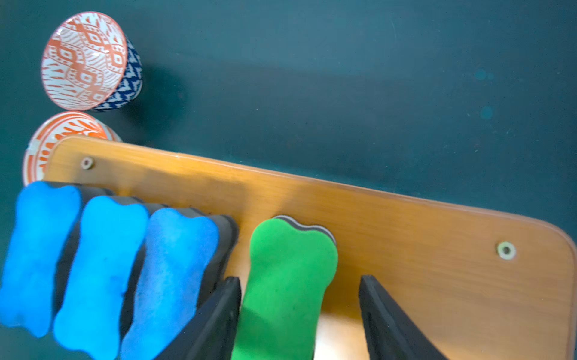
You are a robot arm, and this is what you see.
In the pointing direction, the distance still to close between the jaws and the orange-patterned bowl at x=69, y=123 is 7.5 inches.
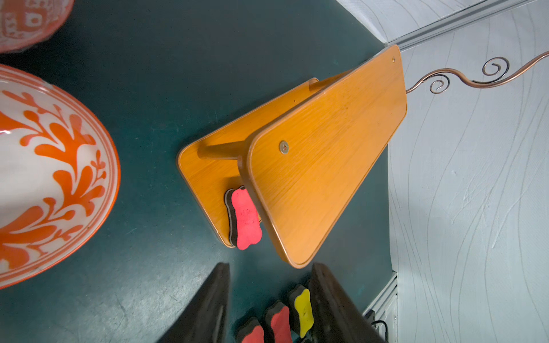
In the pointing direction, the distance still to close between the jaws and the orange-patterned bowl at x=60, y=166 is 2.7 inches.
